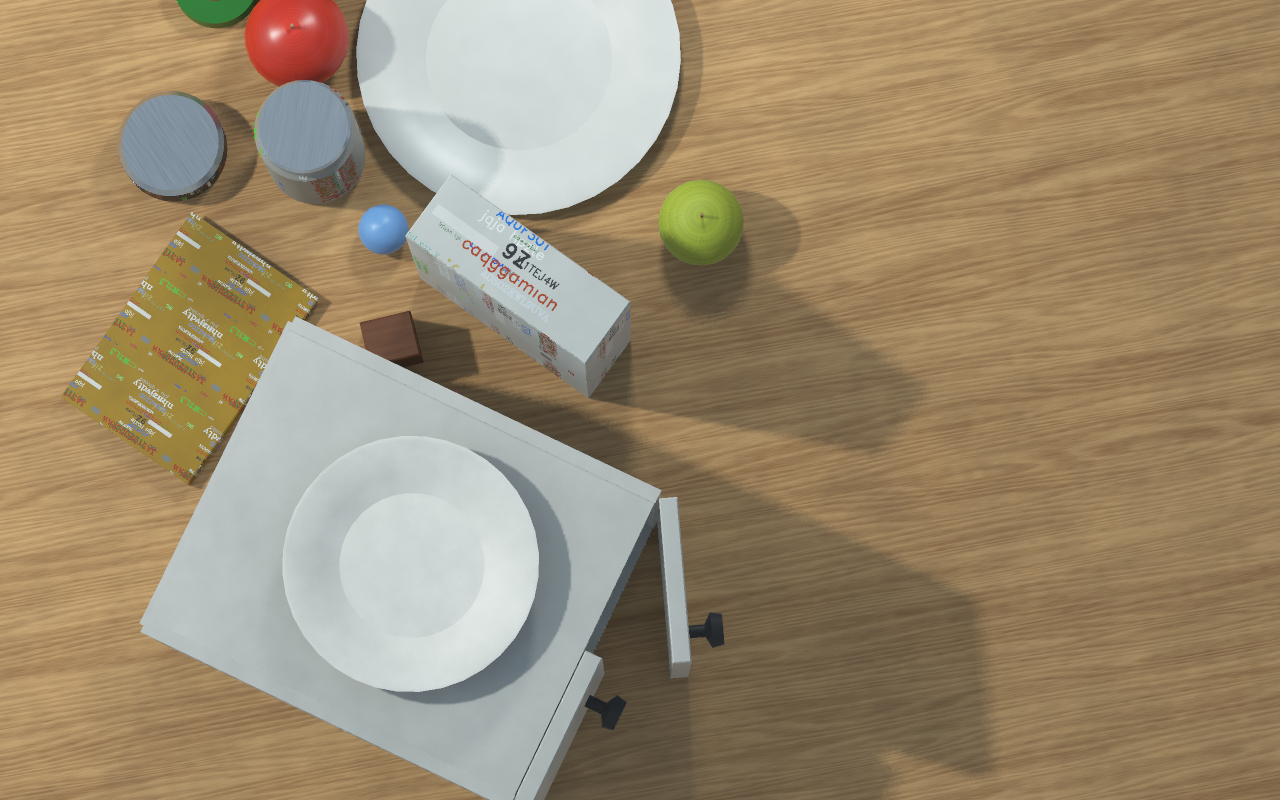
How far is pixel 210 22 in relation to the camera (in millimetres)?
3352

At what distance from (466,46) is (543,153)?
10.8 centimetres

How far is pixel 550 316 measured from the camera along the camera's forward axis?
3.124m

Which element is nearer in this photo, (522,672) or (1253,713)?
(522,672)

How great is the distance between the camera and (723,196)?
3.301 metres

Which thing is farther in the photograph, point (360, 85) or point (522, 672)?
point (360, 85)

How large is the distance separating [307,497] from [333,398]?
0.081 metres

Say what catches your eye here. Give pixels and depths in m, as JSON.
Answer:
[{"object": "block", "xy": [393, 339], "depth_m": 3.289}, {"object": "jar", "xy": [310, 141], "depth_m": 3.224}]

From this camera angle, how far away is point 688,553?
10.898 feet

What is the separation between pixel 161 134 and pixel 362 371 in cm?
32.9

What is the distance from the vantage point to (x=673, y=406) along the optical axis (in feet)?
10.944

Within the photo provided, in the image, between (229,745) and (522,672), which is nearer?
(522,672)

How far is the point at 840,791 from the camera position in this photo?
3300mm

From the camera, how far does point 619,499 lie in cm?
311.0

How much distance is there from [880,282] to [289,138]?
0.491 meters

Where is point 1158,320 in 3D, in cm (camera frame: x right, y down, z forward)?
(41.5, -6.4, 334.4)

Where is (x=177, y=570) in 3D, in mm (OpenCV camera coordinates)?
(-343, 127, 3103)

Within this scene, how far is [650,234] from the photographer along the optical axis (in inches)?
131.96
